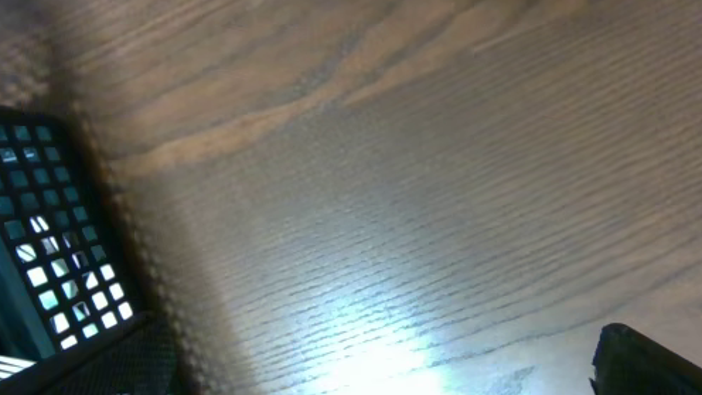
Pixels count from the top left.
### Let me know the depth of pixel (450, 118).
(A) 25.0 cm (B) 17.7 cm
(A)

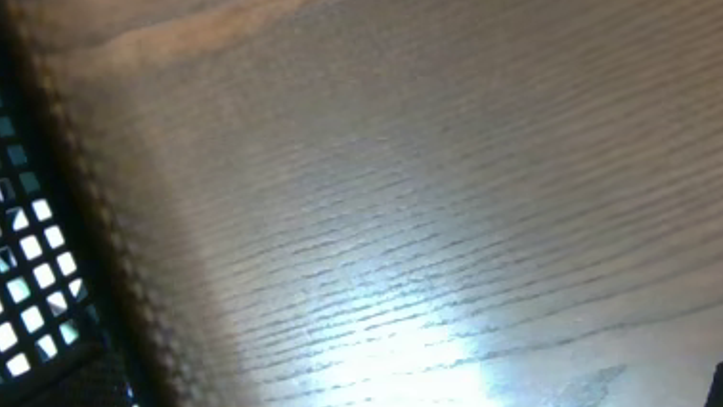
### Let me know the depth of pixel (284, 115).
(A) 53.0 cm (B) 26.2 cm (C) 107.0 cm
(B)

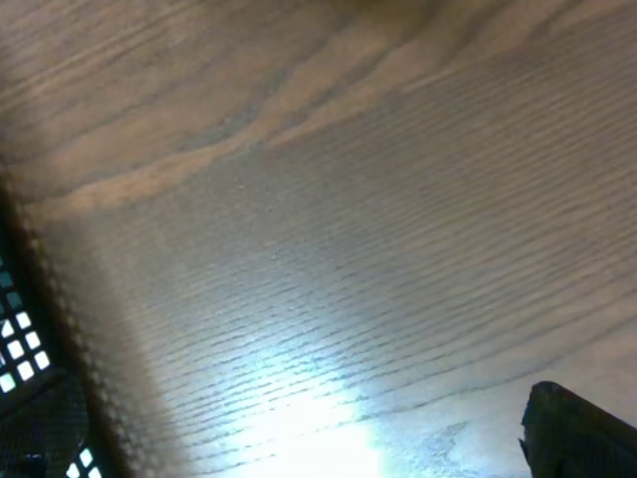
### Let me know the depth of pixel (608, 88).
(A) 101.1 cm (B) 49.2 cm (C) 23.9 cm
(C)

